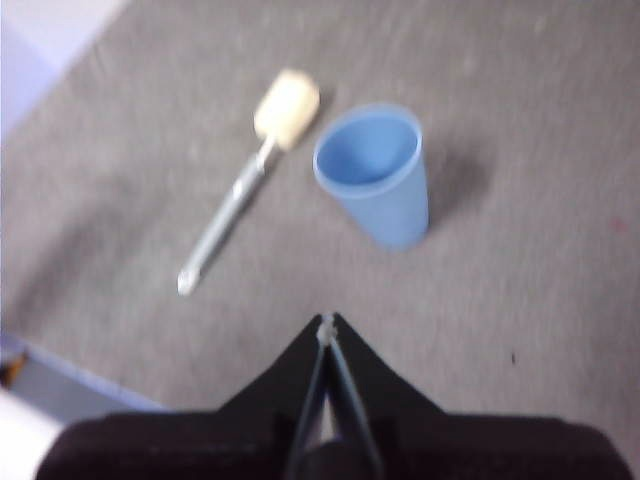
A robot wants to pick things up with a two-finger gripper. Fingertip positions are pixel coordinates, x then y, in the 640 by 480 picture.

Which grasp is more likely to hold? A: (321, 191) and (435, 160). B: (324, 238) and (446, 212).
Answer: A

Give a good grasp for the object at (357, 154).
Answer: [[322, 196], [430, 146]]

